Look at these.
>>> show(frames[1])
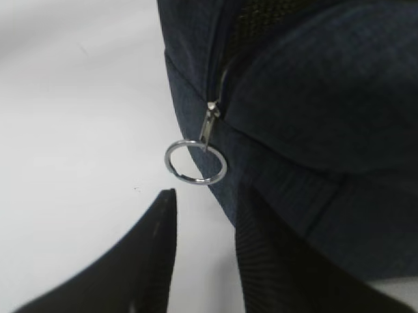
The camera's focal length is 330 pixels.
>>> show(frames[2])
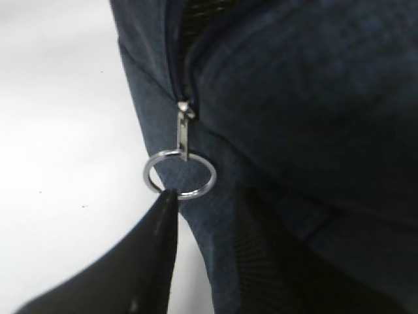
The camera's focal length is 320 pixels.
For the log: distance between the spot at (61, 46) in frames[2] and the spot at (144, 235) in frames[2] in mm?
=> I get 295 mm.
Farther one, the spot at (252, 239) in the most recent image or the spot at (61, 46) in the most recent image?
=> The spot at (61, 46) in the most recent image lies farther out.
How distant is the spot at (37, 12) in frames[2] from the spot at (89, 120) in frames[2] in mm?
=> Close to 197 mm.
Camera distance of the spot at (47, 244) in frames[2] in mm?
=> The camera is 180 mm from the spot at (47, 244) in frames[2].
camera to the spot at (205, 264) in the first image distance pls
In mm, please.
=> Maybe 207 mm.
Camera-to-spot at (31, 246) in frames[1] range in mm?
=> Around 221 mm.
